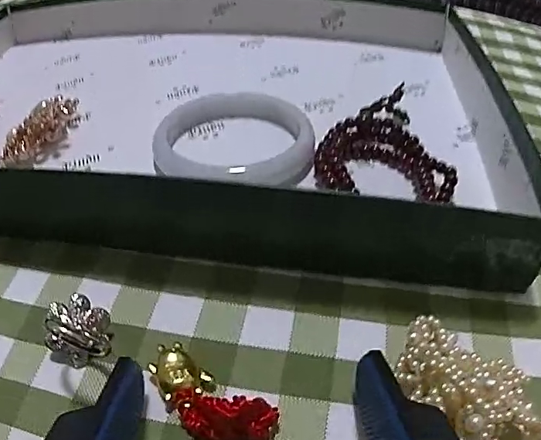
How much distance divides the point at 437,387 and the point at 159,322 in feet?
0.276

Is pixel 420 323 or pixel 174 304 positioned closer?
pixel 420 323

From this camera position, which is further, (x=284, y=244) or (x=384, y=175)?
(x=384, y=175)

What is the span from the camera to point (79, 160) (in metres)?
0.202

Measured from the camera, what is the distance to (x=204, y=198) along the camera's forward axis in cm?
13.9

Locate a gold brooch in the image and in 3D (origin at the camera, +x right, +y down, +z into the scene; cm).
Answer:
(42, 128), at (-11.0, -4.6, 20.8)

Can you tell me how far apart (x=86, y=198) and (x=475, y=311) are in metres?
0.133

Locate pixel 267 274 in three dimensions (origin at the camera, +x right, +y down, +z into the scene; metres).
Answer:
(-0.001, 0.018, 0.156)

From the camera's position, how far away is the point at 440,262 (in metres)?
0.144

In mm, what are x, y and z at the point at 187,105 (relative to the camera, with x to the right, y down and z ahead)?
(-39, -54, 216)

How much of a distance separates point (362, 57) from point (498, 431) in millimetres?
236

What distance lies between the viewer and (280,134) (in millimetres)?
215

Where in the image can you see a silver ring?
(77, 327)

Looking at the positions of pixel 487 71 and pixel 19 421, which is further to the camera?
pixel 487 71

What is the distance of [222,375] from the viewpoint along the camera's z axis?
5.06 inches

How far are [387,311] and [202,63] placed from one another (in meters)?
0.195

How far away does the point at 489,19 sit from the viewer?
0.353 m

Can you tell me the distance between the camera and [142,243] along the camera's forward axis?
0.159 metres

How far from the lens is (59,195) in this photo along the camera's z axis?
146 millimetres

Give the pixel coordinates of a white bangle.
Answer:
[234,137]

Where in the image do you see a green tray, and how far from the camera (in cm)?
(184, 223), 14.8 cm
